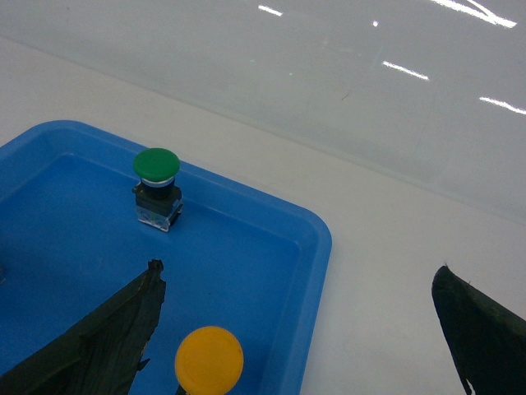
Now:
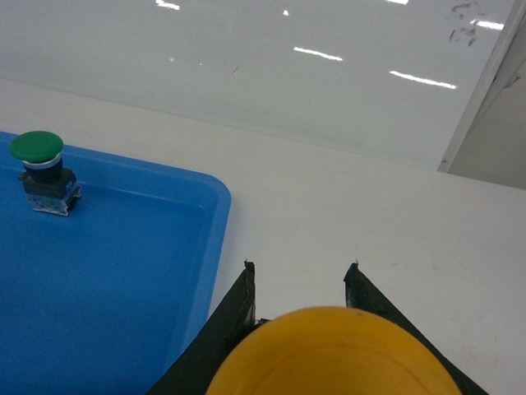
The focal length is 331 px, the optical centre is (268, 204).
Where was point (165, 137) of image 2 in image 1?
[264, 157]
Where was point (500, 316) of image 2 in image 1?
out of view
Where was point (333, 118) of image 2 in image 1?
[443, 160]
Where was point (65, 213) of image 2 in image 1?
[166, 229]
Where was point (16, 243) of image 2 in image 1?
[119, 253]
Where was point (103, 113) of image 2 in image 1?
[207, 123]
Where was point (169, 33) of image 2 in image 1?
[285, 51]
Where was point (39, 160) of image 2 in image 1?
[156, 179]
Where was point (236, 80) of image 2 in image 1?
[344, 106]
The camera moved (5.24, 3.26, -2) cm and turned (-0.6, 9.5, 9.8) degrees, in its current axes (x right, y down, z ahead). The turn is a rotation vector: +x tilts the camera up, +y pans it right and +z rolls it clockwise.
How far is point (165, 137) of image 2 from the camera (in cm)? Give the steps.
In image 1: (264, 157)
Lens distortion: small
With the camera's turn undone = (264, 157) rotated by (0.6, -9.5, -9.8) degrees = (200, 159)
Disparity in x = 200 - 165 = 35 px
Pixels from centre = 200 - 268 = -68 px
Depth = (focal length × move right - pixels from centre × move ahead) / disparity = (331 × 5.24 - (-68) × (-2)) / 35 = (1734.44 - 136) / 35 = 1598.44 / 35 = 45.7 cm
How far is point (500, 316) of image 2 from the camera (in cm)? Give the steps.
In image 1: out of view, so can't triangulate
Depth ≈ 35.5 cm
